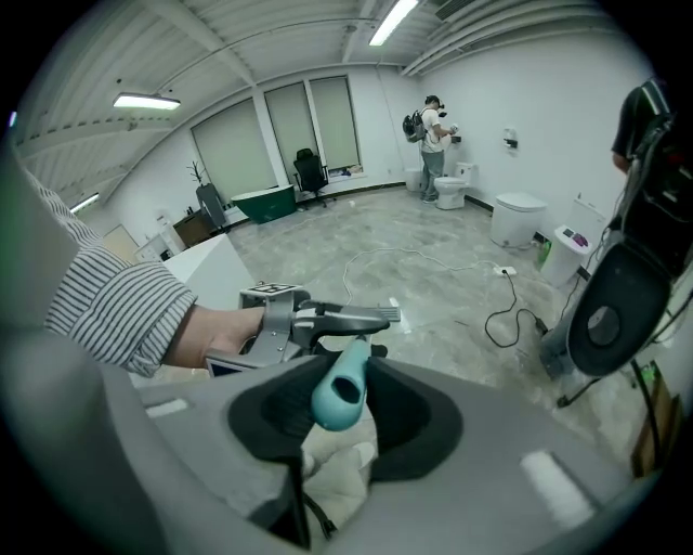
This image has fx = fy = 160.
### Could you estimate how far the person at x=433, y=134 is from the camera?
1.74 m

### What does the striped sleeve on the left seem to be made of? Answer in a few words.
Woven or knitted fabric

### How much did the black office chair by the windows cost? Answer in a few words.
Can't tell from the photo

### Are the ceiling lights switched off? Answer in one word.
No

